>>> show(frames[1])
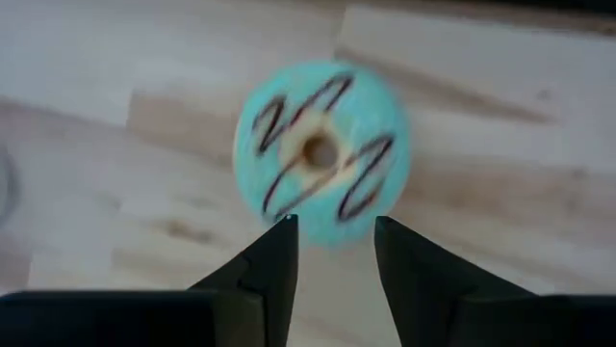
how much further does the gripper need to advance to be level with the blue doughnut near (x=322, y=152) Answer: 4.0 centimetres
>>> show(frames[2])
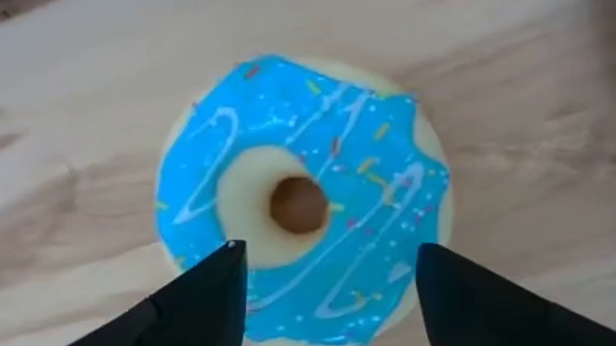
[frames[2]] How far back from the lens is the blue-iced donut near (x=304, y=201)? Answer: 13.3 centimetres
